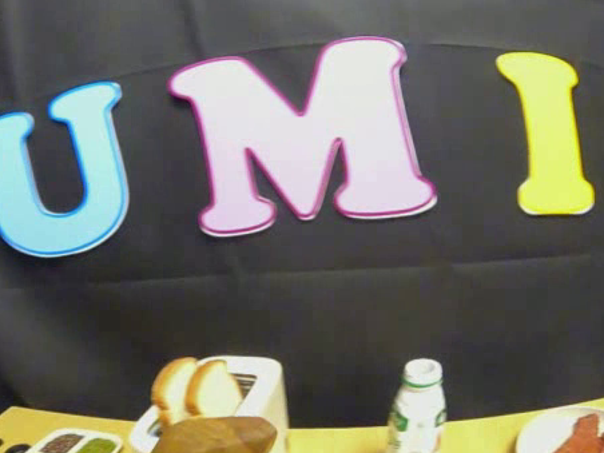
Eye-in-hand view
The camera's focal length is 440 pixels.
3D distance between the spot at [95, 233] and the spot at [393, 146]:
53.8 centimeters
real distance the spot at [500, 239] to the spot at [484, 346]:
21.7 centimeters
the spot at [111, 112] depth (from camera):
67.2 centimeters
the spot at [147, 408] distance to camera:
73.5 centimeters
